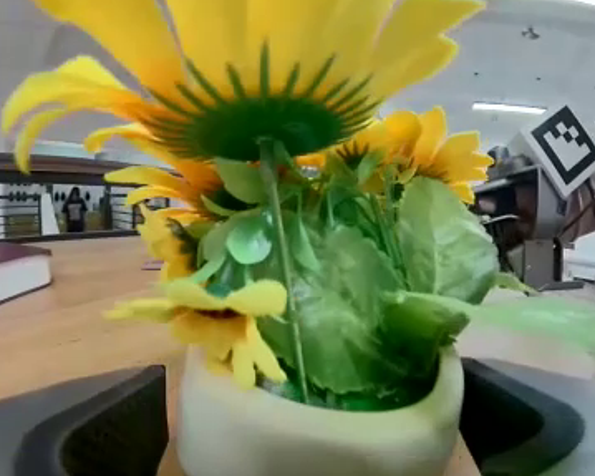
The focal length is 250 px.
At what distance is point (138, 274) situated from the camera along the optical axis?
1.163ft

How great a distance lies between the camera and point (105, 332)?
186 mm

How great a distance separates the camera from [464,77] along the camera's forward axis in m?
3.121

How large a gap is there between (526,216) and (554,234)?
0.031m

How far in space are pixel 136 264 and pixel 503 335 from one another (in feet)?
1.807

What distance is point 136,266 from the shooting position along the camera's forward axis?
39.7 cm

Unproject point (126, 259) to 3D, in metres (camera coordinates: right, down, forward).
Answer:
(-0.325, 0.039, 0.433)

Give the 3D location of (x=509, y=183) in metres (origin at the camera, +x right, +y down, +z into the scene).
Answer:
(0.167, -0.045, 0.157)

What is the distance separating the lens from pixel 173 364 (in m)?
0.161

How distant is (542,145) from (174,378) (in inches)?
12.29

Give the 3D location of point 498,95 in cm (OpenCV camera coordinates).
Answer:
(334.5, -247.8, 315.8)

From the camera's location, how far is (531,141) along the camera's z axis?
0.135 meters

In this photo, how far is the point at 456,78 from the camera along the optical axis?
321.8 centimetres

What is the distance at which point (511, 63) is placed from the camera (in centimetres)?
243.5

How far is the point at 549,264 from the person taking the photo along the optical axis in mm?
150
